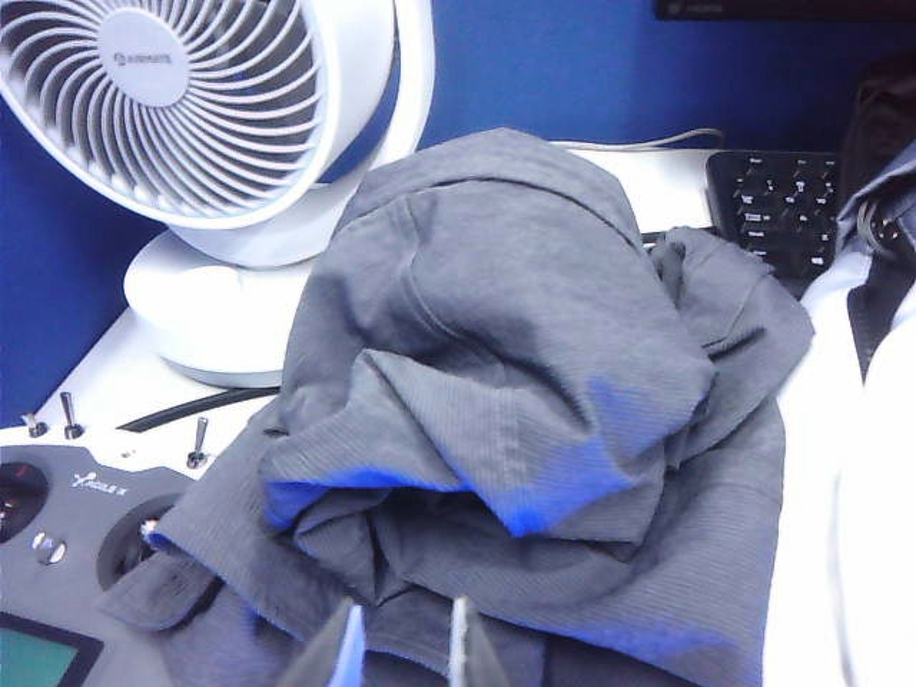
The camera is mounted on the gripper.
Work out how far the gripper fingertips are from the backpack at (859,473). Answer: roughly 17.7 centimeters
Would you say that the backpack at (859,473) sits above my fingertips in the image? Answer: yes
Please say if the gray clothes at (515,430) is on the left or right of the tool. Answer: right
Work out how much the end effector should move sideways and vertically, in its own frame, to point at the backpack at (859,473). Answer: 13.3 centimeters to the right and 5.8 centimeters down
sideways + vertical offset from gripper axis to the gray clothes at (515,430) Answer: 2.2 centimeters to the right and 3.7 centimeters down
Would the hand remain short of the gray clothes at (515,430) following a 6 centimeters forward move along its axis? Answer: yes
